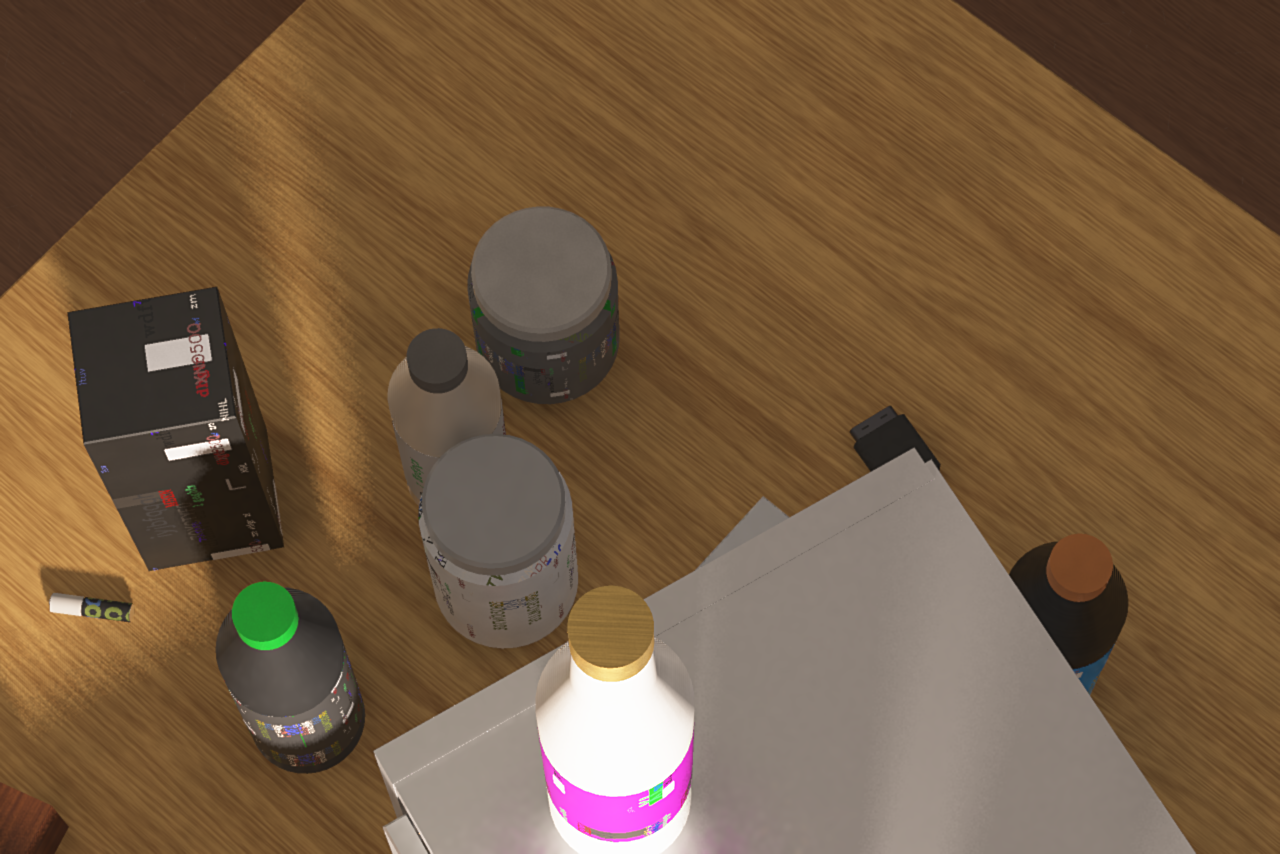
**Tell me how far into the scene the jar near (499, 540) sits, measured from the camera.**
1.41 metres

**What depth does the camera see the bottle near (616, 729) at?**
1.03 metres

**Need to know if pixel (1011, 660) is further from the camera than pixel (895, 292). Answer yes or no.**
no

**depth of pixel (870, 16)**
1.67 metres

